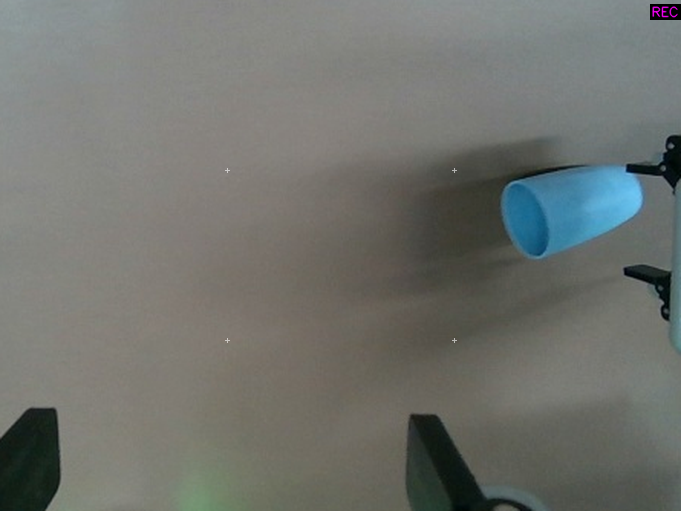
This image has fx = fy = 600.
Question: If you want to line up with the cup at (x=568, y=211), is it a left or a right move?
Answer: Right.

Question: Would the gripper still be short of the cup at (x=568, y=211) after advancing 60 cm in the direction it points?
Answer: No.

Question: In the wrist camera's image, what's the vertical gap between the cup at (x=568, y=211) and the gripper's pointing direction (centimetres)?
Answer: Up: 4 cm.

